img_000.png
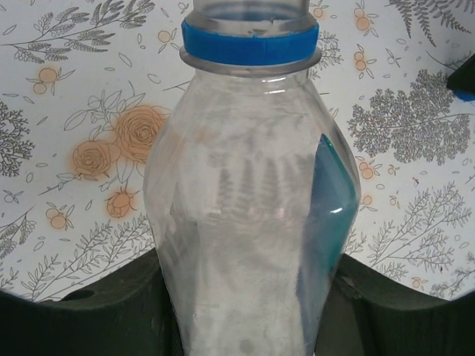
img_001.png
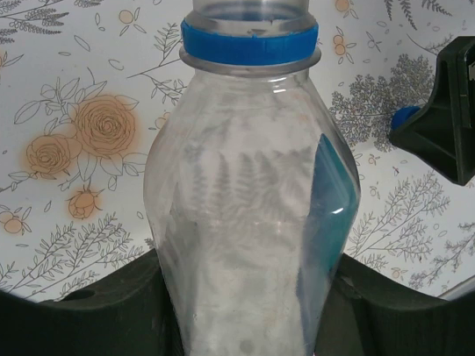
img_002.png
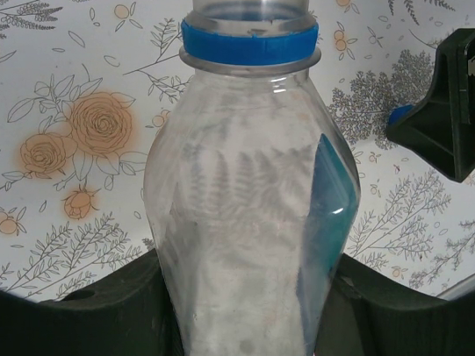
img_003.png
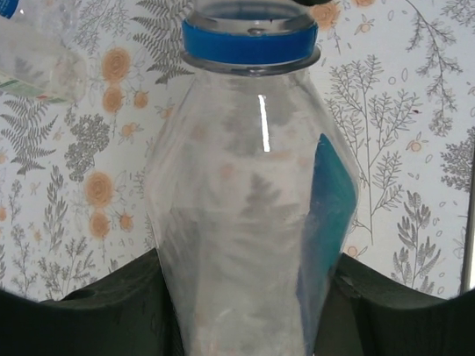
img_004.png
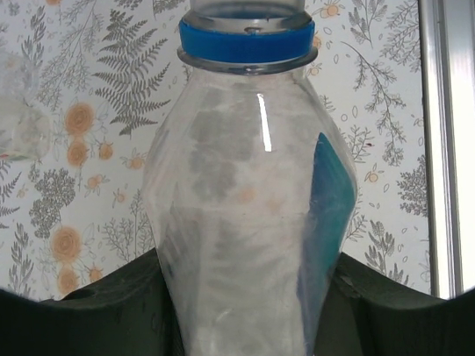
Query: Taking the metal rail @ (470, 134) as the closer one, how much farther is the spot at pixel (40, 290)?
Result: Along the optical axis, the spot at pixel (40, 290) is offset behind the metal rail @ (470, 134) by 107 millimetres.
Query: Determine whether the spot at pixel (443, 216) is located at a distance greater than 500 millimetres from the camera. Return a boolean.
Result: False
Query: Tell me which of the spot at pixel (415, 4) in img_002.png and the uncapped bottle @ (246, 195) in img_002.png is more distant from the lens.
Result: Between the spot at pixel (415, 4) in img_002.png and the uncapped bottle @ (246, 195) in img_002.png, the object deeper in the scene is the spot at pixel (415, 4) in img_002.png.
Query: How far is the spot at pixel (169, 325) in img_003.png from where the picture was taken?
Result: The spot at pixel (169, 325) in img_003.png is at a depth of 94 millimetres.
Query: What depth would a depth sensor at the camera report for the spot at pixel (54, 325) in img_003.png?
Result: The depth of the spot at pixel (54, 325) in img_003.png is 44 millimetres.
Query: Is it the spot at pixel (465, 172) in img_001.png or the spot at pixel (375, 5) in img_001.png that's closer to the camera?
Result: The nearer to the camera, of the spot at pixel (465, 172) in img_001.png and the spot at pixel (375, 5) in img_001.png, is the spot at pixel (465, 172) in img_001.png.
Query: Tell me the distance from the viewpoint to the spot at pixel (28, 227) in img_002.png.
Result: Looking through the camera, the spot at pixel (28, 227) in img_002.png is about 230 millimetres away.
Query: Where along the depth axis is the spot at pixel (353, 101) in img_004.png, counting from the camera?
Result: The photo places the spot at pixel (353, 101) in img_004.png at a depth of 323 millimetres.
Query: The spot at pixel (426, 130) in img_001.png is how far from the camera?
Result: Along the camera's viewing axis, the spot at pixel (426, 130) in img_001.png is 255 millimetres out.
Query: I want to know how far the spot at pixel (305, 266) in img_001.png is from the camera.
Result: The spot at pixel (305, 266) in img_001.png appears at a camera distance of 84 millimetres.
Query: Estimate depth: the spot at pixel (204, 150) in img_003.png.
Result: The spot at pixel (204, 150) in img_003.png has a depth from the camera of 77 millimetres.
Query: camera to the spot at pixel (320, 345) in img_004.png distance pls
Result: The spot at pixel (320, 345) in img_004.png sits 101 millimetres from the camera.
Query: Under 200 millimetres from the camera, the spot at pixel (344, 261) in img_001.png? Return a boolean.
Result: True
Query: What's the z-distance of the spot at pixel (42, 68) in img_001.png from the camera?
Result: Looking through the camera, the spot at pixel (42, 68) in img_001.png is about 232 millimetres away.
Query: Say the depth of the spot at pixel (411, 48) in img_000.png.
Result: The distance between the lens and the spot at pixel (411, 48) in img_000.png is 315 millimetres.
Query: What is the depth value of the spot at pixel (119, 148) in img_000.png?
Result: The estimated depth of the spot at pixel (119, 148) in img_000.png from the camera is 264 millimetres.
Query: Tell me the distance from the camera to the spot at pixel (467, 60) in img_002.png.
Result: Relative to the camera, the spot at pixel (467, 60) in img_002.png sits at a depth of 180 millimetres.
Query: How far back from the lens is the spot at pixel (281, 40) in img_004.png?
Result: The distance between the lens and the spot at pixel (281, 40) in img_004.png is 65 millimetres.
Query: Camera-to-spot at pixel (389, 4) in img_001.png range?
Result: The depth of the spot at pixel (389, 4) in img_001.png is 299 millimetres.
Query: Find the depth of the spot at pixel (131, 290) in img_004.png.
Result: The estimated depth of the spot at pixel (131, 290) in img_004.png from the camera is 75 millimetres.
